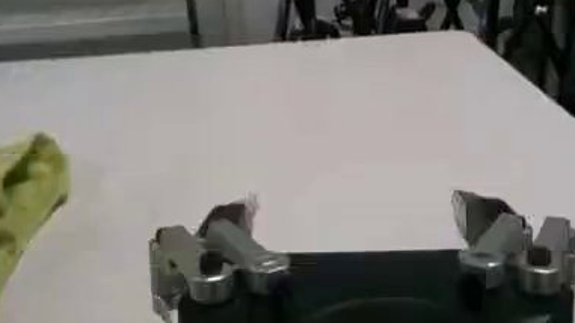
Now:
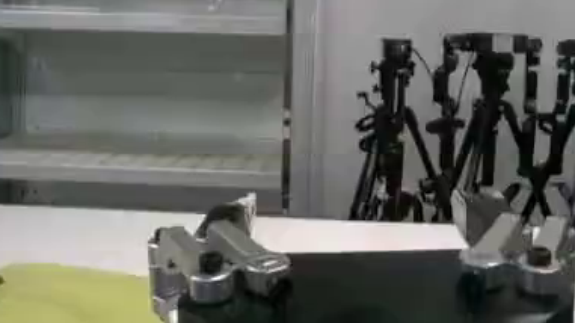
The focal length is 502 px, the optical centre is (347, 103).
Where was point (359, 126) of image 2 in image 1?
out of view
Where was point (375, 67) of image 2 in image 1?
out of view
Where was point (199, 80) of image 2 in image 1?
out of view
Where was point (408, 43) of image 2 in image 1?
out of view
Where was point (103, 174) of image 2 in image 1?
out of view
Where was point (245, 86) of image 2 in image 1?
out of view
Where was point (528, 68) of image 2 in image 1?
out of view
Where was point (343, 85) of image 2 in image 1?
out of view
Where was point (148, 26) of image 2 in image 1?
out of view
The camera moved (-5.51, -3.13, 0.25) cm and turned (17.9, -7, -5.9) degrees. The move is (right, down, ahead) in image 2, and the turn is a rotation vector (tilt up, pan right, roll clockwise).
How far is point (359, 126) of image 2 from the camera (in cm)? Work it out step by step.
Same point in image 1: out of view, so can't triangulate
Depth ≈ 152.4 cm
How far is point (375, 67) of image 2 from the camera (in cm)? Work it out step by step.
Same point in image 1: out of view, so can't triangulate
Depth ≈ 136.8 cm
